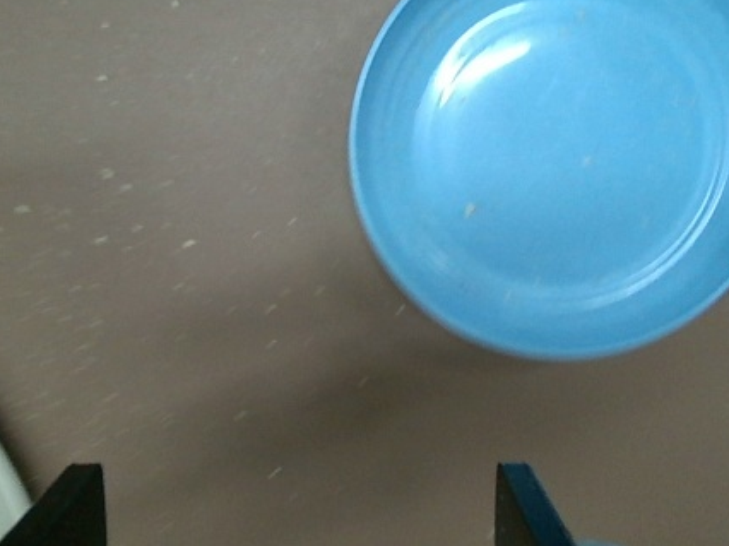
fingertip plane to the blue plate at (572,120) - 15.7 cm
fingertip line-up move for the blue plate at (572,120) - right by 11.7 cm; up by 9.9 cm
